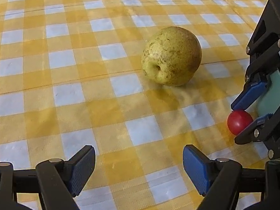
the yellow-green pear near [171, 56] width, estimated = 2.2 inches
